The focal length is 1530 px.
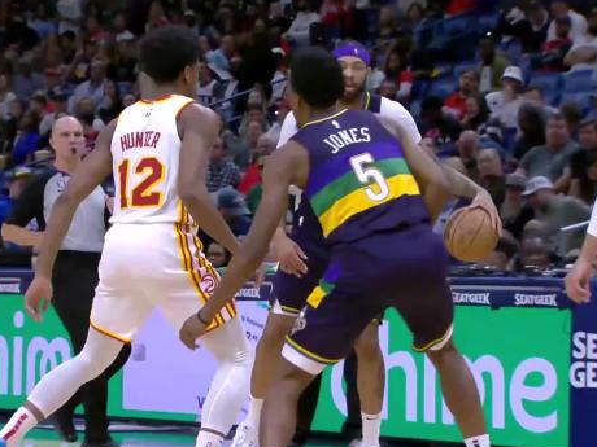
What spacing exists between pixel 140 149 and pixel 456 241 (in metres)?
1.53

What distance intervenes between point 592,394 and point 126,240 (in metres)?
3.19

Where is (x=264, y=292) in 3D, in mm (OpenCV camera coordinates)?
(-236, 472, 10491)

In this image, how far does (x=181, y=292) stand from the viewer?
688cm

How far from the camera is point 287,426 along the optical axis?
20.4 ft

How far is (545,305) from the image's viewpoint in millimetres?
9069

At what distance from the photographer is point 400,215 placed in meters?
6.15

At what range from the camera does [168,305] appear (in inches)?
273

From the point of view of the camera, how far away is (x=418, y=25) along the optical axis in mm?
17885

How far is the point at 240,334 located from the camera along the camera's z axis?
6989mm

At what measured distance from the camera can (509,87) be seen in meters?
14.5

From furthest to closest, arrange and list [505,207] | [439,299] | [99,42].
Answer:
[99,42] > [505,207] > [439,299]

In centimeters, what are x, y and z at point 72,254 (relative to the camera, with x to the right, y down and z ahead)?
(-137, 19, 922)

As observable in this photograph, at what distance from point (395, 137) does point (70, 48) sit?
16.0m

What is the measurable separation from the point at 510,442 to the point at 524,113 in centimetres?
462

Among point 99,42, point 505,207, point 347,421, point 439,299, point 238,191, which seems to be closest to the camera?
point 439,299

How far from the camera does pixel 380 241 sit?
6.08m

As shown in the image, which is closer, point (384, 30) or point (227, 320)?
point (227, 320)

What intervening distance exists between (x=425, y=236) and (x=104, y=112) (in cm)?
1262

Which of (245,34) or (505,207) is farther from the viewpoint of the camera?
(245,34)

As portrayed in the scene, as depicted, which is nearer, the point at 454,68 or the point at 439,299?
the point at 439,299

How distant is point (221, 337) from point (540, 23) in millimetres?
10102

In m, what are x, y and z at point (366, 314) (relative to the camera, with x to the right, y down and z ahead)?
(0.27, 0.36, 6.14)
